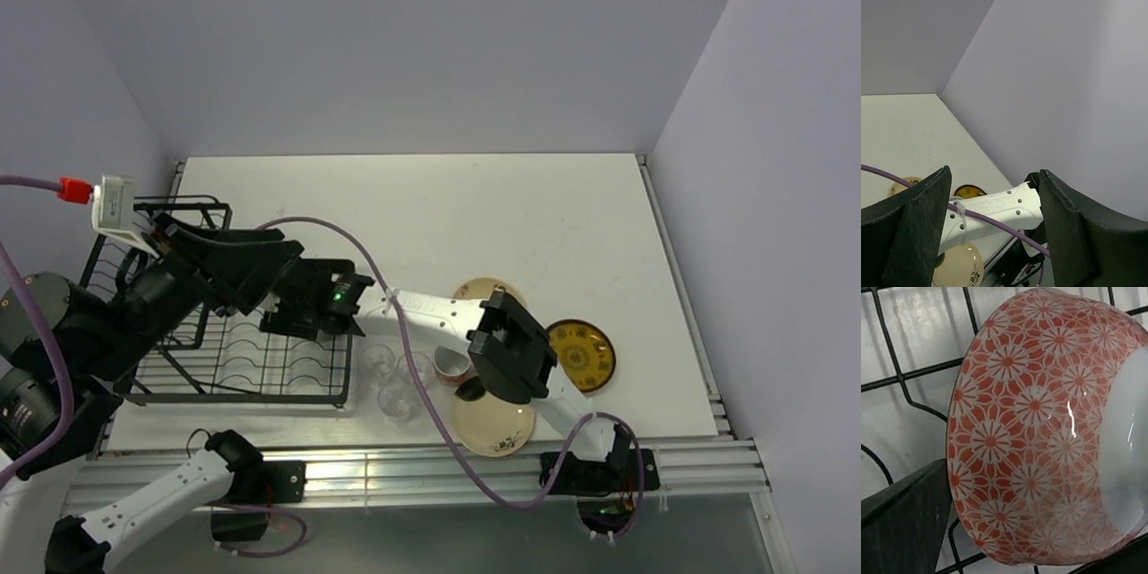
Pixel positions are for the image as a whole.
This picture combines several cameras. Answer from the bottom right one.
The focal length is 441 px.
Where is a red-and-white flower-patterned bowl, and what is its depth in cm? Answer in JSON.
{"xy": [1049, 430], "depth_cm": 13.0}
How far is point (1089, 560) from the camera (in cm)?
15.3
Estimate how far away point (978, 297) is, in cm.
21.5
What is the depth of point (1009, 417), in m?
0.132
